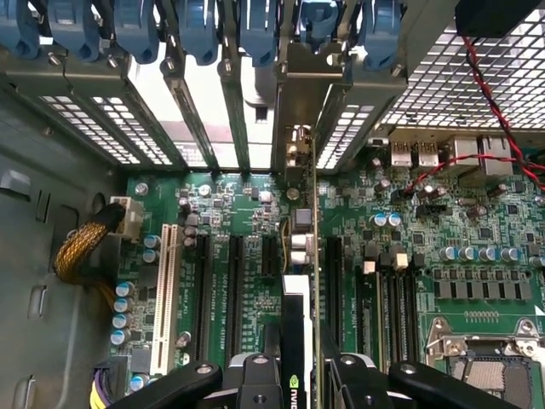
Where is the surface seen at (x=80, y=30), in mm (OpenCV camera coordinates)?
(-61, -57, 106)

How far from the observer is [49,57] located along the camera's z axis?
0.116 meters

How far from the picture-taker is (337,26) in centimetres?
11.7

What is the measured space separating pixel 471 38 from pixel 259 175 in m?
0.142

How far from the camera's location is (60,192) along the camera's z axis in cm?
16.3

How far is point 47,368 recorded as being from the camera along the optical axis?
0.155 metres

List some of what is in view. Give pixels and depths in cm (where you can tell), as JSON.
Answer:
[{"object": "braided yellow cable", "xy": [80, 246]}, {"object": "gpu", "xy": [300, 340]}, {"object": "motherboard", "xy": [425, 221], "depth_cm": 22.2}, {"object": "slot covers", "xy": [143, 129], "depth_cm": 16.2}]

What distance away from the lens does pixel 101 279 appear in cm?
19.4

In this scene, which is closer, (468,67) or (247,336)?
(468,67)

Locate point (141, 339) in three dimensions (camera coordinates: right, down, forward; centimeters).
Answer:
(-7.9, 7.9, 20.1)

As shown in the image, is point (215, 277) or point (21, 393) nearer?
point (21, 393)

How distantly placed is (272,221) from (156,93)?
111 millimetres

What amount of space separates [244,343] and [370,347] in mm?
77

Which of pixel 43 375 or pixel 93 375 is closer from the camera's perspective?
pixel 43 375

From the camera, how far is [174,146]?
18.7cm

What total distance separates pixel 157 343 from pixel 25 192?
105 mm

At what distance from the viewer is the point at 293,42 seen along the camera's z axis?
11.9cm

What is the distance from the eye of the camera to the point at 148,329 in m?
0.203
